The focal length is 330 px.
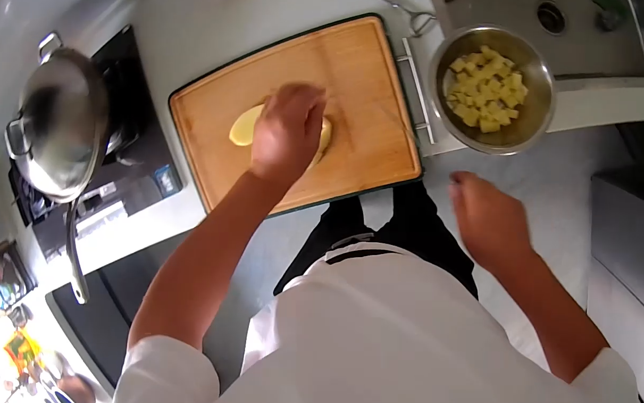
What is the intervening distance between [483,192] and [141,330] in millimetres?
426

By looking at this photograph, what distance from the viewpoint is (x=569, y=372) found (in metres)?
0.290

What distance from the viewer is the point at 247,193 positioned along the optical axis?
1.350 feet

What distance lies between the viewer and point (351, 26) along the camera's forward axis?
20.35 inches

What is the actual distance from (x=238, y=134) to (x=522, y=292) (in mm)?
517

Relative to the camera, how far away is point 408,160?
56.4 cm

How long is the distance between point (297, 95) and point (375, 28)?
9.24 inches

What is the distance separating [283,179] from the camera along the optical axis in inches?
16.36

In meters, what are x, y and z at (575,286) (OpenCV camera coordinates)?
(1.262, 0.366, 1.228)

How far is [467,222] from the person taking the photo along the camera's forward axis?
1.190 ft

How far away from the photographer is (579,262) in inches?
46.54

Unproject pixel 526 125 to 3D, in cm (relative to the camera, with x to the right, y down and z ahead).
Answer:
(37.3, -15.9, 51.6)

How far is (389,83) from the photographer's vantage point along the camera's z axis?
0.530 metres

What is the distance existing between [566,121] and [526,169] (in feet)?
2.381

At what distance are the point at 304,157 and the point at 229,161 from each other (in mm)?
262

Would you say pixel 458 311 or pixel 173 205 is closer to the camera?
pixel 458 311

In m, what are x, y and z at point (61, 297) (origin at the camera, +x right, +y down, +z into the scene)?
(-1.074, 0.319, 0.969)

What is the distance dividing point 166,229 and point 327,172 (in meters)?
0.456

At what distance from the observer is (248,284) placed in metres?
1.555
